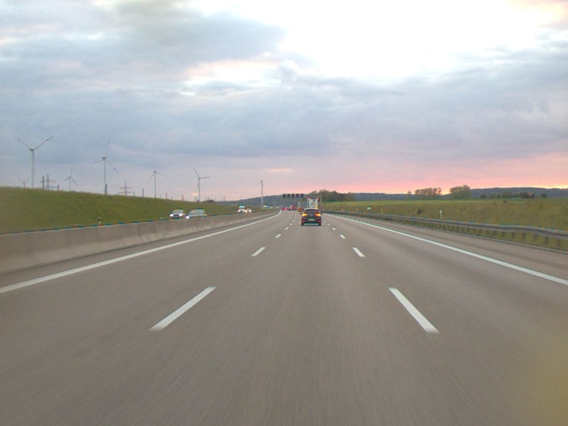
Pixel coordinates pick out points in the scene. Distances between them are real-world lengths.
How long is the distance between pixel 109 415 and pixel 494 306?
9144mm

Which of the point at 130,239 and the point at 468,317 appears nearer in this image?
the point at 468,317

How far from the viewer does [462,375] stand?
28.5 ft

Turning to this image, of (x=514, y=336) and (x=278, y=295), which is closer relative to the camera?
(x=514, y=336)

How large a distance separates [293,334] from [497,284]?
877cm

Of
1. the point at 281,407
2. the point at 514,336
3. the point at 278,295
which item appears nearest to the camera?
the point at 281,407

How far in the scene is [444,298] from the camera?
16.1m

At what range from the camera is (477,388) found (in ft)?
26.2

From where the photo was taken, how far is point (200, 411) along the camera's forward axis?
7188mm

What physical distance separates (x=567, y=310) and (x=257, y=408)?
8.34 metres

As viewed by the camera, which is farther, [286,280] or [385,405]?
[286,280]

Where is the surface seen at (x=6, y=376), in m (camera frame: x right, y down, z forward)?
(-2.53, 1.43, 8.69)

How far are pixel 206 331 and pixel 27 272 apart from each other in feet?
36.9

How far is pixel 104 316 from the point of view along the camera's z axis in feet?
44.4

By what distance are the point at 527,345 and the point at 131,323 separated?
5.29 m

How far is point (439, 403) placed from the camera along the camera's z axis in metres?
7.36

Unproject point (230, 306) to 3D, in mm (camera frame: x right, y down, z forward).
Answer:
(-851, 1427, 14858)

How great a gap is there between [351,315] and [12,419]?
24.3 feet

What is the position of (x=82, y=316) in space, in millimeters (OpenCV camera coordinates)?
(-2881, 1413, 13546)

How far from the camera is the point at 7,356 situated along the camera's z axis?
32.6 feet

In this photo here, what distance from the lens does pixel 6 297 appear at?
16.1m

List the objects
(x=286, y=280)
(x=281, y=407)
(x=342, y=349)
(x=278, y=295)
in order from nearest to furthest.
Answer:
(x=281, y=407) < (x=342, y=349) < (x=278, y=295) < (x=286, y=280)

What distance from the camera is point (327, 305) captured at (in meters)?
14.9
